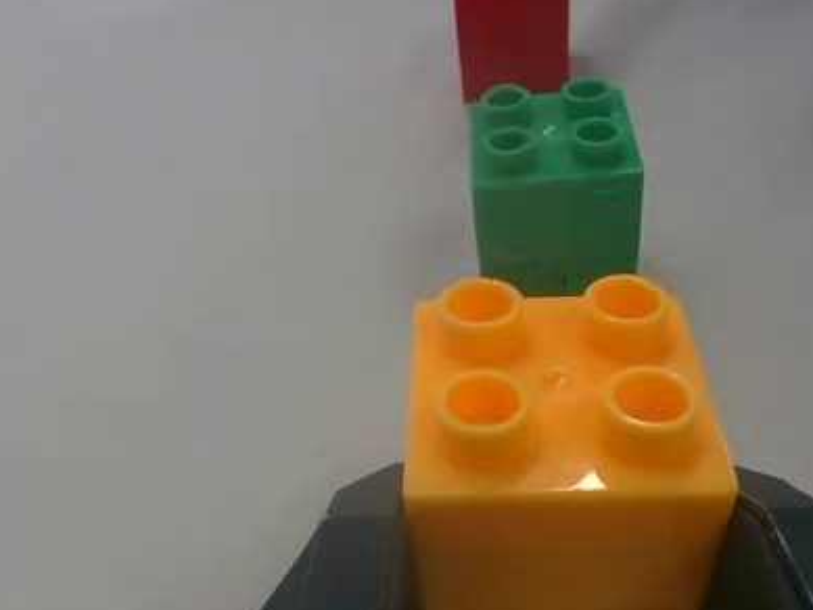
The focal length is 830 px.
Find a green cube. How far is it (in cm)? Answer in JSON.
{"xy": [554, 184], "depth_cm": 15.3}
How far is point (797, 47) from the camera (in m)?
0.236
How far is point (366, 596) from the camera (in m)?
0.068
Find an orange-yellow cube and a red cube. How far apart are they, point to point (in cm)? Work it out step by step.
Orange-yellow cube: pixel (563, 477), depth ≈ 8.0 cm
Red cube: pixel (510, 7), depth ≈ 21.5 cm
Difference in the image plane ≈ 11.5 cm
Depth difference = 21.5 − 8.0 = 13.5 cm
Distance = √(difference in the image plane² + depth difference²) = √(11.5² + 13.5²) = 17.7 cm
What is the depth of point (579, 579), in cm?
8.6
